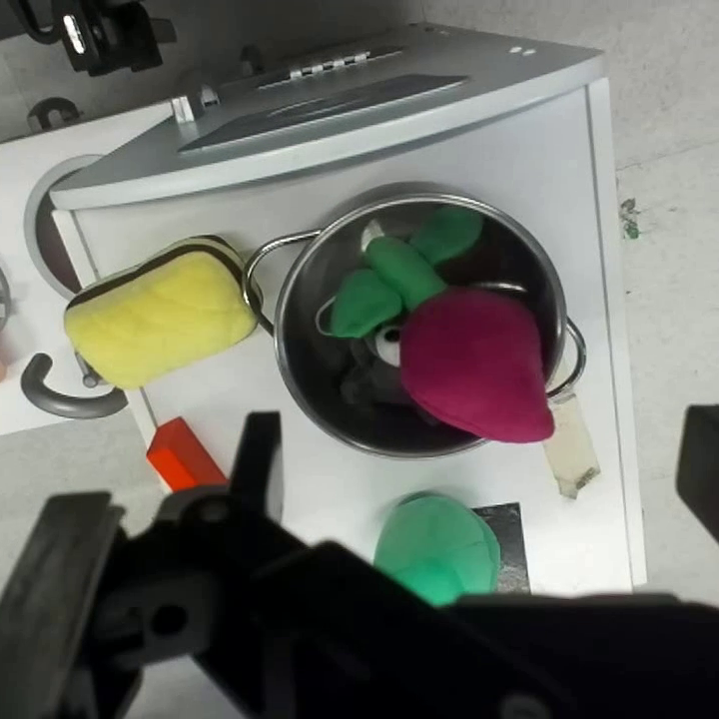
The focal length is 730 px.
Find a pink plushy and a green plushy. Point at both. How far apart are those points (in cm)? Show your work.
Pink plushy: at (470, 336), depth ≈ 29.6 cm
Green plushy: at (368, 303), depth ≈ 32.0 cm
Offset across the image ≈ 4.3 cm
Depth offset = 32.0 - 29.6 = 2.4 cm
Total distance = √(offset across the image² + depth offset²) = √(4.3² + 2.4²) = 4.9 cm
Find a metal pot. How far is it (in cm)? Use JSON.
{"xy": [395, 432], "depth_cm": 34.0}
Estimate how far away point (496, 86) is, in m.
0.291
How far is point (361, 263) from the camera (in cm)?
34.3
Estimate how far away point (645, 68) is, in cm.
100.2
